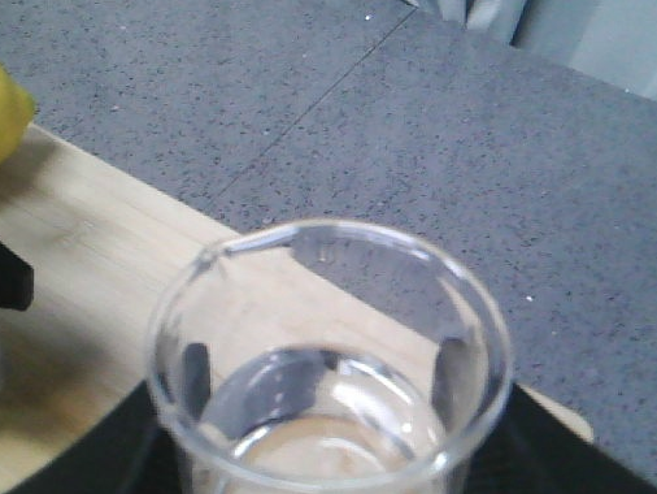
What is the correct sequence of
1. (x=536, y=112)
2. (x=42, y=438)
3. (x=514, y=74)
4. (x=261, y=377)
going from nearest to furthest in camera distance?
(x=261, y=377) < (x=42, y=438) < (x=536, y=112) < (x=514, y=74)

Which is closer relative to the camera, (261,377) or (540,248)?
(261,377)

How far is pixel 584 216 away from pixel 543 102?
0.12 metres

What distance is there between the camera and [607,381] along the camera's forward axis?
1.023 feet

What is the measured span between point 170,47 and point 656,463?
0.38 meters

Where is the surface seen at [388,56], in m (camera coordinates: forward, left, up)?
(0.485, -0.047, 0.147)

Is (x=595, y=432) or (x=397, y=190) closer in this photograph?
(x=595, y=432)

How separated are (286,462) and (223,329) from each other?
28mm

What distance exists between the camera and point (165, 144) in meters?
0.37

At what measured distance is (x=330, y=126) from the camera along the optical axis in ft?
1.36

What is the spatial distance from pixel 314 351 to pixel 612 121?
16.68 inches

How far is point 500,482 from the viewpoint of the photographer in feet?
0.28

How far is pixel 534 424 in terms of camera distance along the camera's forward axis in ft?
0.28

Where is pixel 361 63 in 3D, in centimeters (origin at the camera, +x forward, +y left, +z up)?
(47.1, -2.5, 13.8)

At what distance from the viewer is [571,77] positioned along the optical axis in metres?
0.51

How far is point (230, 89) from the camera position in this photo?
0.42m

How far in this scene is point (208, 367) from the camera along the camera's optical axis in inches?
4.42

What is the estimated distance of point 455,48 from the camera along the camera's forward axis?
508 millimetres

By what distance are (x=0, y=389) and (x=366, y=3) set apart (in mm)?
429

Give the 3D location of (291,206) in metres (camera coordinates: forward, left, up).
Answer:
(0.358, 0.021, 0.023)

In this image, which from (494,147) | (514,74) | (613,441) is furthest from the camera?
(514,74)

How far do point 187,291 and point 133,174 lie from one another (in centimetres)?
26.6
